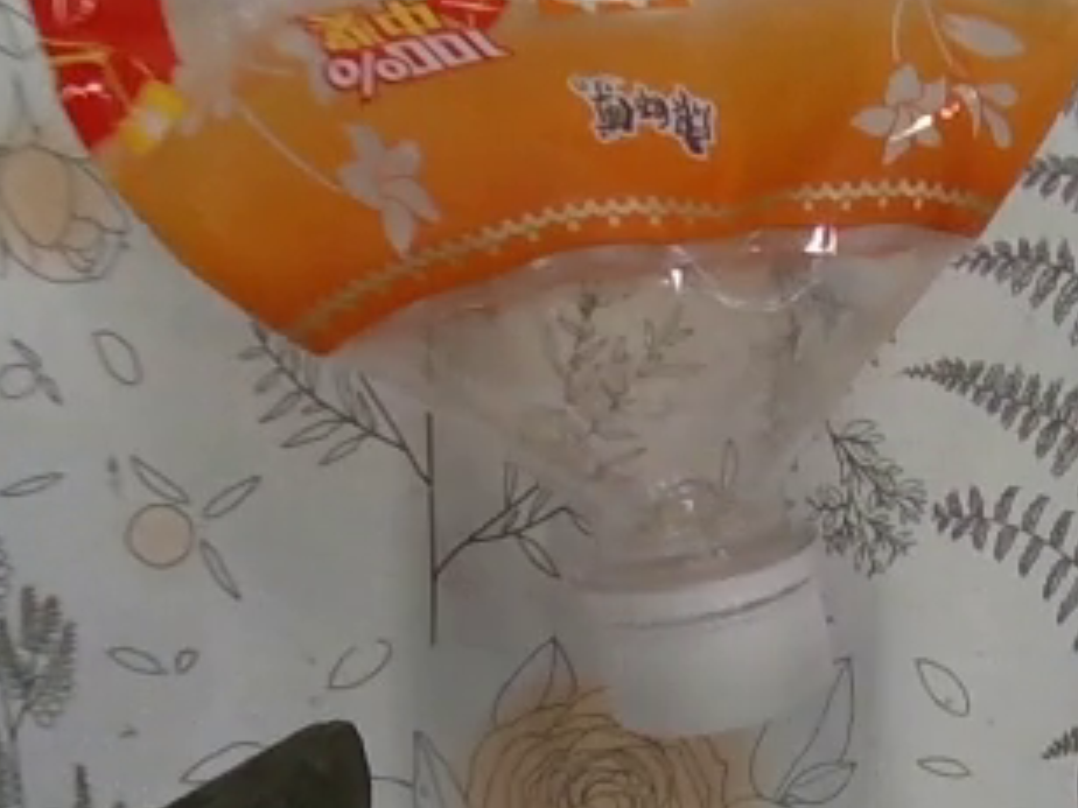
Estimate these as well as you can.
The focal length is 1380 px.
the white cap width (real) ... 1.9 centimetres.
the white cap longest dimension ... 2.8 centimetres.
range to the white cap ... 16.4 centimetres.
